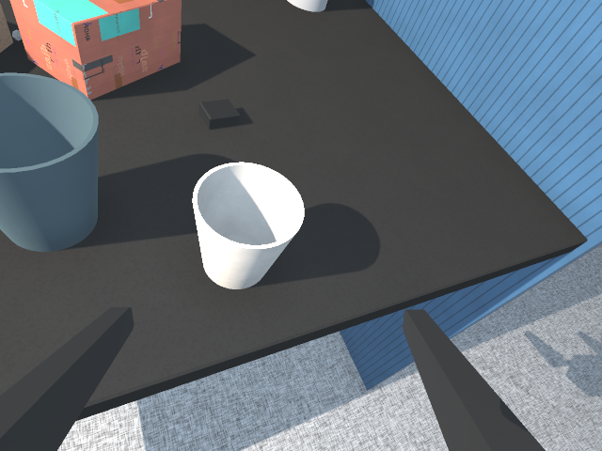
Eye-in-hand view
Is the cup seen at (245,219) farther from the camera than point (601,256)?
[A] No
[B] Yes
[A]
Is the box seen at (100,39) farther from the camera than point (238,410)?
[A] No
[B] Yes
[A]
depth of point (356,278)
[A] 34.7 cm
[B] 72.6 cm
[A]
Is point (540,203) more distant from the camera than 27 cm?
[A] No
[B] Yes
[B]
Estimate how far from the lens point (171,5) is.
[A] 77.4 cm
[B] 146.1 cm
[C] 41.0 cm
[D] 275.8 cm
[C]
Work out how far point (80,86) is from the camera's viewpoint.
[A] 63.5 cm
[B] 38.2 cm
[B]
